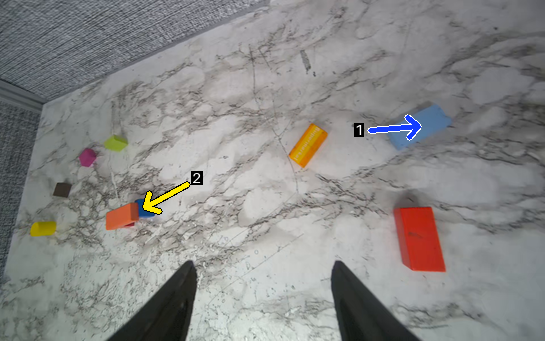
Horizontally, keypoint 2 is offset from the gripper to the left.
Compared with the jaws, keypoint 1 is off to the right.
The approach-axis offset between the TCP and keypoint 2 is 8.6 inches.
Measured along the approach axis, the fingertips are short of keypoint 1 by 6.4 inches.
